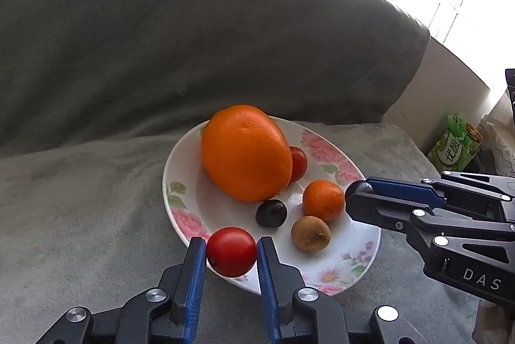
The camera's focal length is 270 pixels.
Reading the image from left to right, which do you come to first, the grey backrest @ (151, 41) or the brown fruit @ (311, 233)?
the grey backrest
To avoid crossing, the arm entering from the image's left edge should take which object, the grey backrest @ (151, 41) or the brown fruit @ (311, 233)?
the grey backrest
